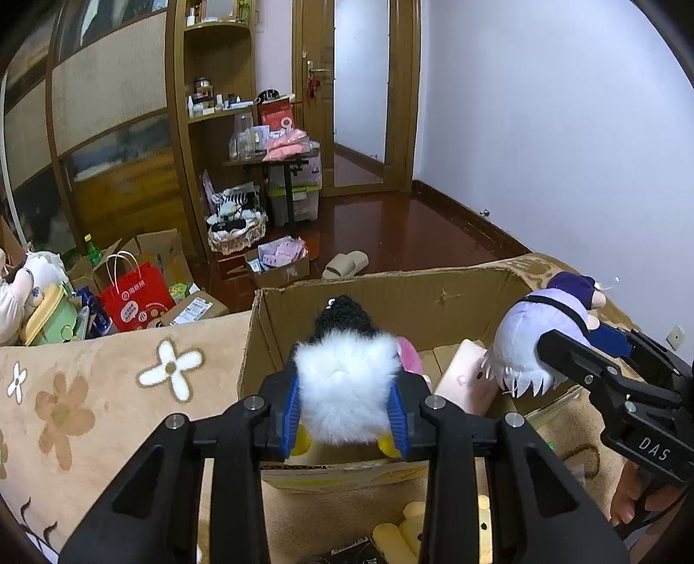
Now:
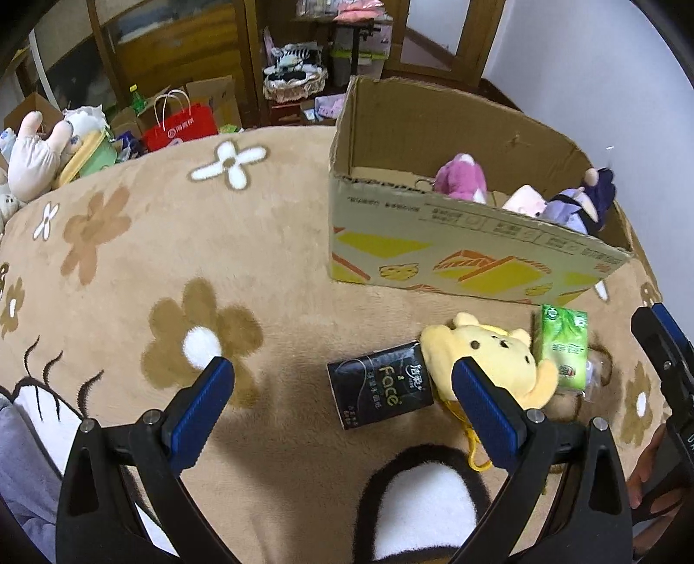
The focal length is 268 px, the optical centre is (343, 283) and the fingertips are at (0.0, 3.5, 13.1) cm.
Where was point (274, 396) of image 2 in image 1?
out of view
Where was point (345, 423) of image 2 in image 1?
out of view
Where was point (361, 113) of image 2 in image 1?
[275, 324]
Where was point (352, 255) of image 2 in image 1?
[290, 485]
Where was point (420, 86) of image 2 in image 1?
[324, 285]
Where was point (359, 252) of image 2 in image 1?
[294, 485]
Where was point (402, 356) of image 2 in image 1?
[357, 554]
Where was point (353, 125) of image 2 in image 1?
[269, 335]
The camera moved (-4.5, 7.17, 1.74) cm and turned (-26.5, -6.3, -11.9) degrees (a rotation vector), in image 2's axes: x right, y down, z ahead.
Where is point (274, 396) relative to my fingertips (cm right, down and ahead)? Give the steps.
Same point in image 1: out of view, so can't triangulate
Estimated depth ≈ 17.5 cm
Right of the camera ≈ -4.9 cm
Down from the camera ≈ 8.1 cm
From the fingertips = (right, down, depth) − fingertips = (-4.9, 8.1, 17.5) − (0.0, 3.5, 13.1) = (-4.9, 4.6, 4.4) cm
If I closed now, would that point be between the fingertips? no
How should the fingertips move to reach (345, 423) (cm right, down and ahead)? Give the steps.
Same point in image 1: out of view, so can't triangulate
Estimated depth ≈ 15.7 cm
Right of the camera ≈ 0.1 cm
Down from the camera ≈ 9.1 cm
From the fingertips = (right, down, depth) − fingertips = (0.1, 9.1, 15.7) − (0.0, 3.5, 13.1) = (0.1, 5.6, 2.6) cm
If I closed now, would that point be between the fingertips? no
